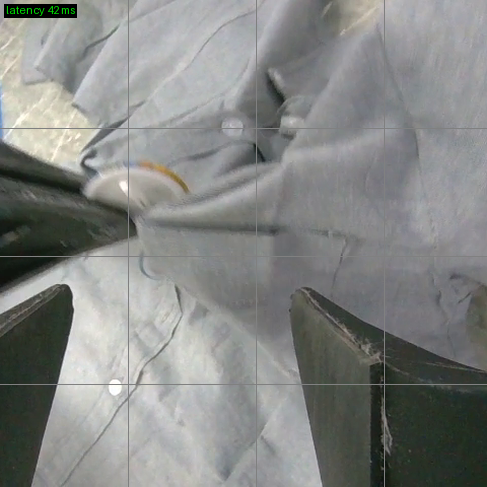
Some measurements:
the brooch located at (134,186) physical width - 0.7 inches
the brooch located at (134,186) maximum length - 1.3 inches
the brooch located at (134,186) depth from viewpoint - 6.6 inches
